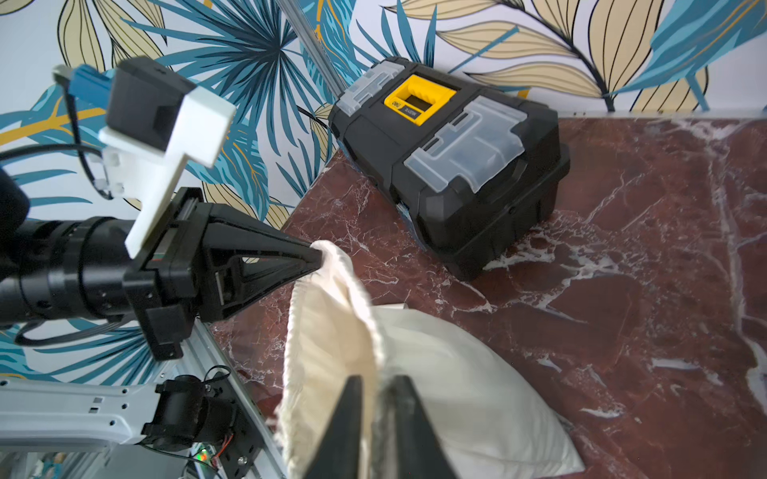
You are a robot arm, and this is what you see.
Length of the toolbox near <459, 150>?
38.9 cm

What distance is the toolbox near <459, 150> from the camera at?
32.2 cm

